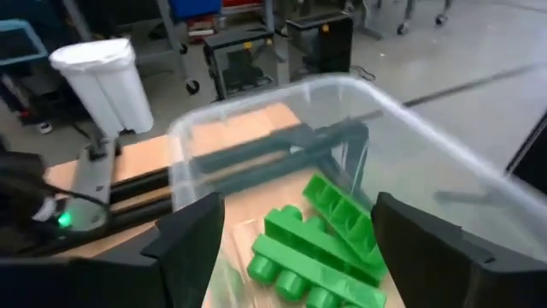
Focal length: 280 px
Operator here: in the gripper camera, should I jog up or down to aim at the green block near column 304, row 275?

Down.

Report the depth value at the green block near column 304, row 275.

24.9 cm.

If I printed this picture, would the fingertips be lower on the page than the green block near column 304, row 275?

No.

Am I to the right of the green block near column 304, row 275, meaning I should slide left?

No.

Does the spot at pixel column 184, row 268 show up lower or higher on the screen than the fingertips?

Lower.

